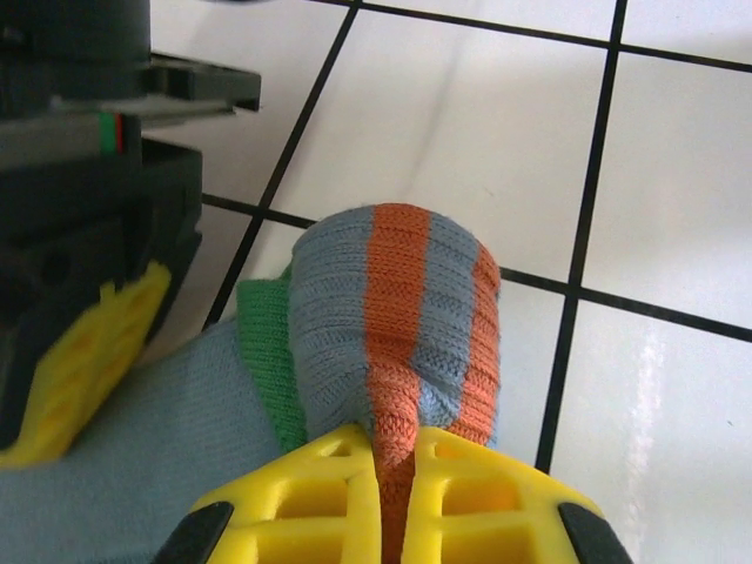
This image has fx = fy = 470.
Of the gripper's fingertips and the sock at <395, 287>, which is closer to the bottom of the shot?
The gripper's fingertips

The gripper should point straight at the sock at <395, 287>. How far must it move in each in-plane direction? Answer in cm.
Right 0.3 centimeters; up 3.0 centimeters

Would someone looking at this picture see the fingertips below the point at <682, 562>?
No

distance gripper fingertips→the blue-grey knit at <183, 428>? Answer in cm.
5.8 centimeters

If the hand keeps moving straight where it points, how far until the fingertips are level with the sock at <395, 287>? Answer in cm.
1.5 centimeters

